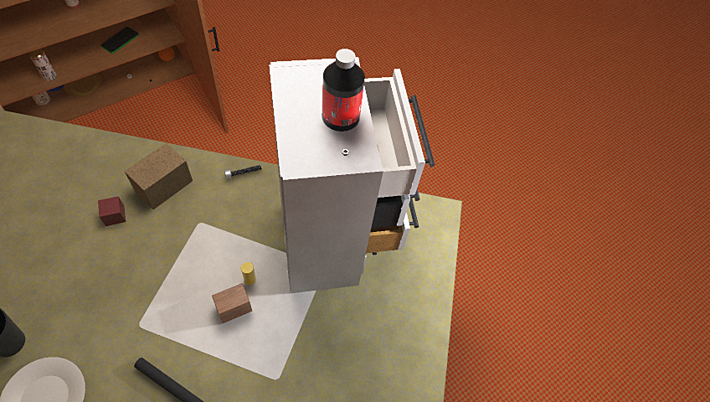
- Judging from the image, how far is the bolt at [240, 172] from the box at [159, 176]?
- 0.2 m
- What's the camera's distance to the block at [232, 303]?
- 1.2 m
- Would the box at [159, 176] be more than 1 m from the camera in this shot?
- yes
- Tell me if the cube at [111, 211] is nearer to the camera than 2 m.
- yes
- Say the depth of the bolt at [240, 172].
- 1.4 m
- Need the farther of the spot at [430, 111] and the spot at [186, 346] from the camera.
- the spot at [430, 111]
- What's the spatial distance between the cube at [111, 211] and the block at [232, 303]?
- 0.4 m
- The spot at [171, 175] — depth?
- 1.3 m
